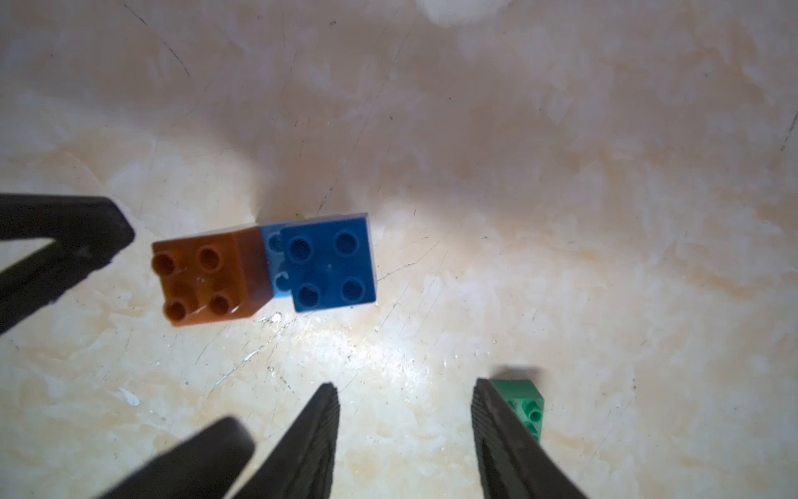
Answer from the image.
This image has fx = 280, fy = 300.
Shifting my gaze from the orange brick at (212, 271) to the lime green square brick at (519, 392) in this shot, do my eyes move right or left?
Right
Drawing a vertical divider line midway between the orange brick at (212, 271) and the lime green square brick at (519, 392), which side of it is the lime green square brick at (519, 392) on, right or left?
Right
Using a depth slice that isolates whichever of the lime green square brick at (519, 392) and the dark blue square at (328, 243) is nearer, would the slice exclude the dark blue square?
No
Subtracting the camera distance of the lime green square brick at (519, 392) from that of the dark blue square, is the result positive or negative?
Negative
